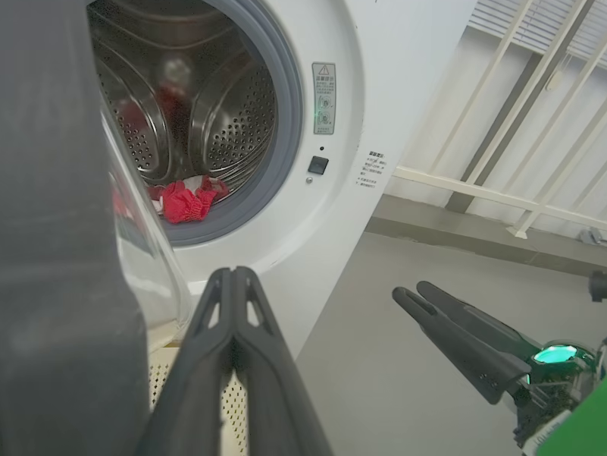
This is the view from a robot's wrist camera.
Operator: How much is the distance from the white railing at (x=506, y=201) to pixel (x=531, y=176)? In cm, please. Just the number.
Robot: 14.0
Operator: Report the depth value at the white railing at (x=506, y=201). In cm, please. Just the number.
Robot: 182.1
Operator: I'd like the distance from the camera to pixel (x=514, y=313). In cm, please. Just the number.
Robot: 140.2
